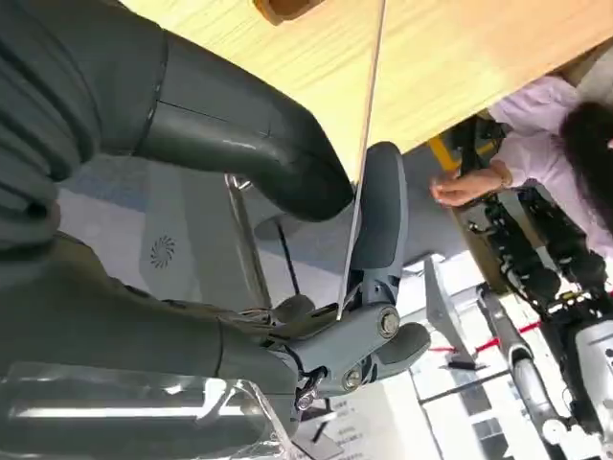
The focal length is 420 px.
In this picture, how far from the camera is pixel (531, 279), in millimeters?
1587
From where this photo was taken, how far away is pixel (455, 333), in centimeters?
319.4
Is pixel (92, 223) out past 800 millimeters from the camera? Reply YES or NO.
YES
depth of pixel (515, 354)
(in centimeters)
154.7
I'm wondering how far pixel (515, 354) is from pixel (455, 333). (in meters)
1.721
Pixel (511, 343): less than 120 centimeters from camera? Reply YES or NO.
NO
